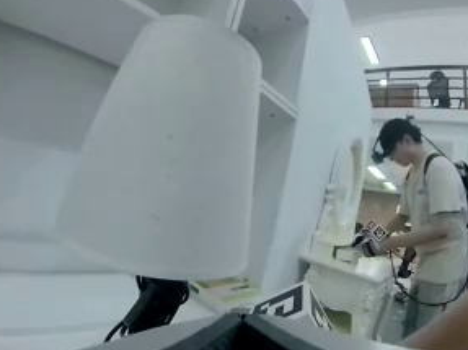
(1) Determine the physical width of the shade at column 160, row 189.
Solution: around 11.1 cm
